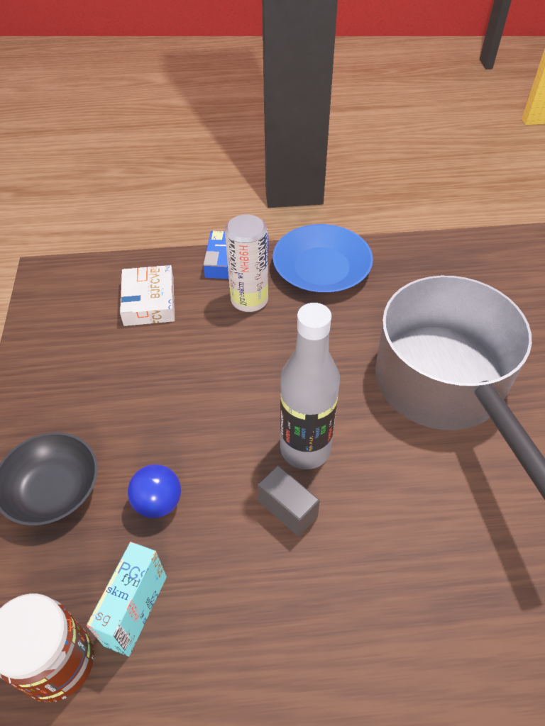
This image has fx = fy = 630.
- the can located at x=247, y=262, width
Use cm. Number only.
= 5.1
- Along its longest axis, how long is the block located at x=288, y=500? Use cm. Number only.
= 6.9
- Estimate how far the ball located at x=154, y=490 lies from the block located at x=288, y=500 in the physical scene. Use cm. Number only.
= 13.9
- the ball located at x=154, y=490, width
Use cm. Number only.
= 5.5
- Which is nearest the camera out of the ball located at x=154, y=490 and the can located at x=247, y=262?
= ball
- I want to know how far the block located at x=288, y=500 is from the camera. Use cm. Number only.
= 65.1
